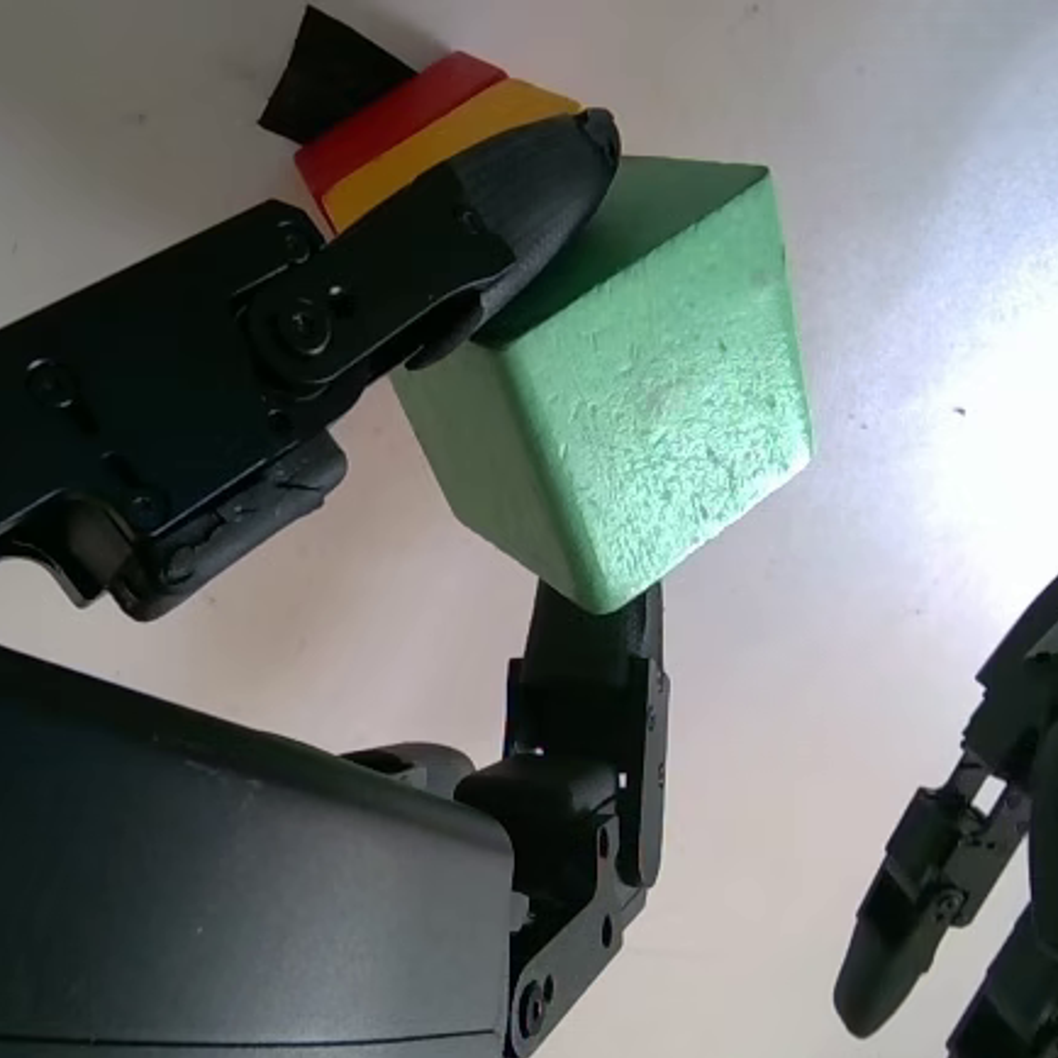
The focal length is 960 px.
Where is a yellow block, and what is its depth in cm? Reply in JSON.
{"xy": [513, 103], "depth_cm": 18.9}
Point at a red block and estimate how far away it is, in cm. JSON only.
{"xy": [457, 74], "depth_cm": 22.0}
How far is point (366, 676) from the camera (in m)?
0.34
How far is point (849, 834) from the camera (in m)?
0.46
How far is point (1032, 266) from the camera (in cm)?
31.1
